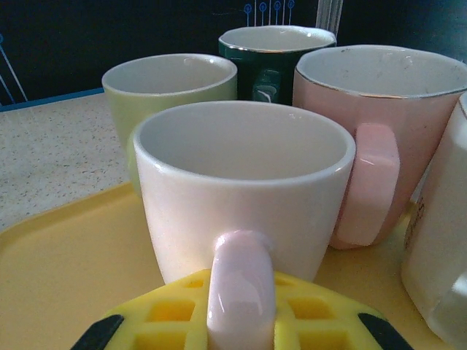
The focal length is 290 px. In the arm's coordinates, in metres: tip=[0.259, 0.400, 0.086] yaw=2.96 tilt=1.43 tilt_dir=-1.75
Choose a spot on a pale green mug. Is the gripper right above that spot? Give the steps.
Pale green mug: pixel (169, 82)
Going straight down, the gripper lands at: (238, 283)
Gap right in the image ≈ -0.049 m
Gap up in the image ≈ 0.151 m
Image right, in the arm's axes = (cos(yaw), sin(yaw)) = (cos(2.96), sin(2.96)) = (-0.984, 0.181)
Image up, in the arm's axes = (-sin(yaw), cos(yaw)) = (-0.181, -0.984)
Move = gap right × image right + gap up × image up = -0.049 × (-0.984, 0.181) + 0.151 × (-0.181, -0.984) = (0.021, -0.157) m
Goal = tip + move = (0.259, 0.400) + (0.021, -0.157) = (0.280, 0.243) m
Distance to move = √(0.021² + (-0.157)²) = 0.158 m
Lined up (within 0.02 m)? 0.158 ≥ 0.02, so no
